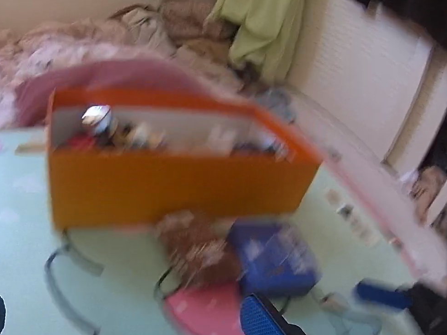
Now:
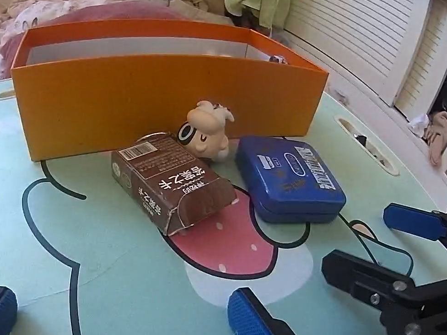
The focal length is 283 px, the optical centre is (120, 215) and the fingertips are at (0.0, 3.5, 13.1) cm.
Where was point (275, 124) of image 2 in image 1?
[268, 205]
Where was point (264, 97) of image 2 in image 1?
[260, 182]
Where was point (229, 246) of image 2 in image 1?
[220, 318]
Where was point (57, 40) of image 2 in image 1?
[78, 105]
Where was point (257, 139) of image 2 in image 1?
[250, 224]
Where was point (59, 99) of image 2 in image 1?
[84, 180]
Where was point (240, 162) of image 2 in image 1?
[234, 244]
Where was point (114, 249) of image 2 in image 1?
[126, 320]
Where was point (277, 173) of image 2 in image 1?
[263, 257]
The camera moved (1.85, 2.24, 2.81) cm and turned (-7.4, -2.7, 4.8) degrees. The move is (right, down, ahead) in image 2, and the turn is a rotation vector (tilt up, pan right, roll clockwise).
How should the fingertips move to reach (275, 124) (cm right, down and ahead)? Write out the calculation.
In image 1: (268, 205)
Lens distortion: too large to triangulate
Depth ≈ 20.0 cm
Right of the camera ≈ 12.8 cm
Down from the camera ≈ -7.5 cm
Offset = (right, down, depth) - fingertips = (12.8, -7.5, 20.0) - (0.0, 3.5, 13.1) = (12.8, -11.0, 6.9) cm
Is that point where the fingertips would close? no
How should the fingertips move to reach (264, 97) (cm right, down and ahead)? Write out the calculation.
In image 1: (260, 182)
Lens distortion: too large to triangulate
Depth ≈ 17.8 cm
Right of the camera ≈ 10.8 cm
Down from the camera ≈ -8.9 cm
Offset = (right, down, depth) - fingertips = (10.8, -8.9, 17.8) - (0.0, 3.5, 13.1) = (10.8, -12.4, 4.7) cm
Is that point where the fingertips would close? no
